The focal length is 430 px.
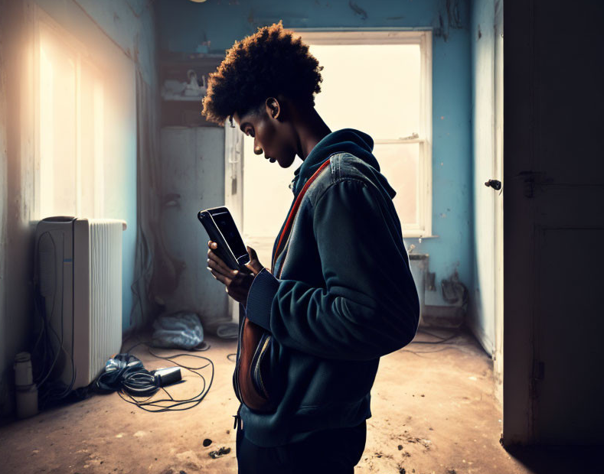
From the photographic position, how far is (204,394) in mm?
2423

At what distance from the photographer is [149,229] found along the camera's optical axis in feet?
12.4

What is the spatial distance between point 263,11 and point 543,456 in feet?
12.8

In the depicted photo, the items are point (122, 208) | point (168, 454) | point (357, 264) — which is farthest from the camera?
point (122, 208)

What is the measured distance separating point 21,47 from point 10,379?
162 centimetres

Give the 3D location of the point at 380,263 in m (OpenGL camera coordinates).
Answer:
(0.11, -0.04, -0.62)

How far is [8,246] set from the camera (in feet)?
6.70

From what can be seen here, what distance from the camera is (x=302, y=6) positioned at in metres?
3.94

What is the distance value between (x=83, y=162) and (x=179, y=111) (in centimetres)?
131

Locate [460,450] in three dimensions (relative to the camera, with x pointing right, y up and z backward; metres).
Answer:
(0.69, -0.93, -1.86)

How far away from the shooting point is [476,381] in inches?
105

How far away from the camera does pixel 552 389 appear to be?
6.05ft

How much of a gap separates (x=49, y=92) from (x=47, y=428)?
6.04ft

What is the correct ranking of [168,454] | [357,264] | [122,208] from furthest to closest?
[122,208] → [168,454] → [357,264]

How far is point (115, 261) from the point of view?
8.84ft

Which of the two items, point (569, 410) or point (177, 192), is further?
point (177, 192)

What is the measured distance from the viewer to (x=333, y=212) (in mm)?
632

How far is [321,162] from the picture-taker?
772mm

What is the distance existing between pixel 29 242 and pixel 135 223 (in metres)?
1.40

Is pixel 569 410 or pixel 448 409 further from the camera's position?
pixel 448 409

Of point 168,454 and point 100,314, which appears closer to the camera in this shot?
point 168,454

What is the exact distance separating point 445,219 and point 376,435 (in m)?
2.38

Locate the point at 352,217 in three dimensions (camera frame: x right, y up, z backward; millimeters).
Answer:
(72, 28, -622)
